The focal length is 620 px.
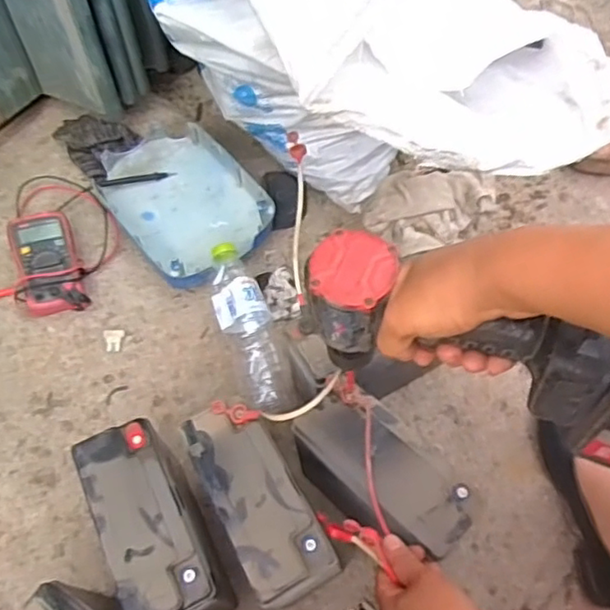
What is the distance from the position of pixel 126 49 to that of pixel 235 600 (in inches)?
28.39

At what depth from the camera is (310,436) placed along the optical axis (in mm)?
575

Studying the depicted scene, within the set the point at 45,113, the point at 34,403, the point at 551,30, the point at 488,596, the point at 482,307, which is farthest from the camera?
the point at 45,113

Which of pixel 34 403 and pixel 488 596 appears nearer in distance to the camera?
pixel 488 596

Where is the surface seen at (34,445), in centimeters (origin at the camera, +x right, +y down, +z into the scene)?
(-32.4, 16.9, 74.1)

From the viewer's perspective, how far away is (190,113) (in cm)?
101.2

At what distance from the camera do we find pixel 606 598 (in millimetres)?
649

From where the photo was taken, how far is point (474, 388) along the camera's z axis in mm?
759

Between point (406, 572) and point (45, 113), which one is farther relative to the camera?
point (45, 113)

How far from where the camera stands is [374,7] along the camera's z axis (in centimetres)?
47.5

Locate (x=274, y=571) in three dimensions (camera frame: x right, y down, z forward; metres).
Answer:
(-0.025, 0.224, 0.518)

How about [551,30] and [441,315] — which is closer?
[441,315]

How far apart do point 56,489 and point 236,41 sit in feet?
1.831

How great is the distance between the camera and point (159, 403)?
77.4cm

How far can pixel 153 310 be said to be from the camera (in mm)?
829

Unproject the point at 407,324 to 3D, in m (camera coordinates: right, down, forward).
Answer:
(0.062, 0.012, 0.376)

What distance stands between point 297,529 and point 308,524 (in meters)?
0.011

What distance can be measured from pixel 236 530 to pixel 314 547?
69 mm

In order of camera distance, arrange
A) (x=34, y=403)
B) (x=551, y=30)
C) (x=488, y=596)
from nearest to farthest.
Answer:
1. (x=551, y=30)
2. (x=488, y=596)
3. (x=34, y=403)

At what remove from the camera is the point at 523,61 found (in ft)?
2.187

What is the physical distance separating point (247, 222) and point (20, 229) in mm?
302

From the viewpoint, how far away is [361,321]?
40.2 cm

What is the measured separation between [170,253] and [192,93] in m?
0.333
